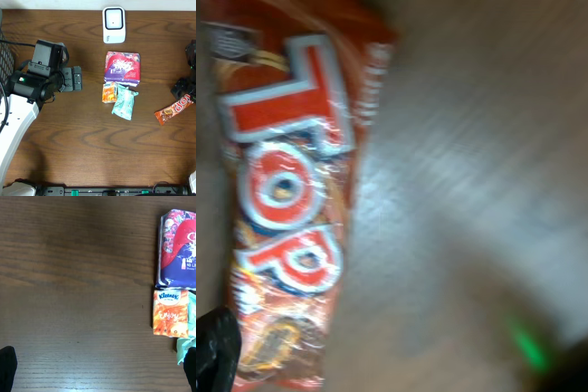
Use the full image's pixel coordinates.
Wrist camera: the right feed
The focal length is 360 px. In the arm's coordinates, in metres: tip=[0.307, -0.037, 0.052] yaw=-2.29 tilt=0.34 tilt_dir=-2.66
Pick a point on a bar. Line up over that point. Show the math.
Bar: at (282, 224)
Going straight down, the gripper lands at: (362, 207)
Error right in the image ≈ -0.029 m
Error up in the image ≈ 0.012 m, after correcting for the viewing angle (in raw pixels, the point is below the landing spot)
Image right, in the arm's axes = (cos(yaw), sin(yaw)) = (cos(-2.29), sin(-2.29)) = (-0.659, -0.752)
Image up, in the arm's axes = (-sin(yaw), cos(yaw)) = (0.752, -0.659)
Move = error right × image right + error up × image up = -0.029 × (-0.659, -0.752) + 0.012 × (0.752, -0.659) = (0.028, 0.014) m
Goal = tip + move = (0.307, -0.037) + (0.028, 0.014) = (0.335, -0.023) m
Length of the move = √(0.028² + 0.014²) = 0.031 m
Lined up to begin with (within 0.02 m)? 0.031 ≥ 0.02, so no
